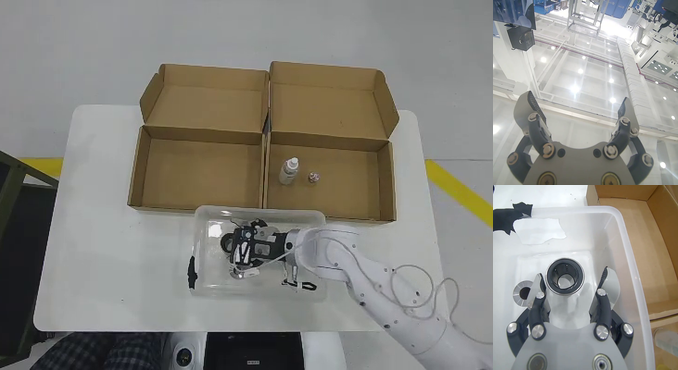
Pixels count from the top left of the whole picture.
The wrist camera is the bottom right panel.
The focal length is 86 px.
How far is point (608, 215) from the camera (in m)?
0.113
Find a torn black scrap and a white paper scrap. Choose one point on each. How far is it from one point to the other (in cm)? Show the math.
Torn black scrap: at (503, 219), depth ≈ 10.6 cm
White paper scrap: at (538, 231), depth ≈ 13.1 cm
Offset in the image plane ≈ 3.7 cm
Depth offset = 13.1 − 10.6 = 2.5 cm
Distance = √(offset in the image plane² + depth offset²) = √(3.7² + 2.5²) = 4.5 cm
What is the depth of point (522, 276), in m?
0.180
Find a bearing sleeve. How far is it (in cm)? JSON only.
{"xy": [565, 277], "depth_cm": 18.3}
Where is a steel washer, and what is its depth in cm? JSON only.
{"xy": [522, 292], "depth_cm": 12.6}
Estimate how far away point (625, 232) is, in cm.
10.1
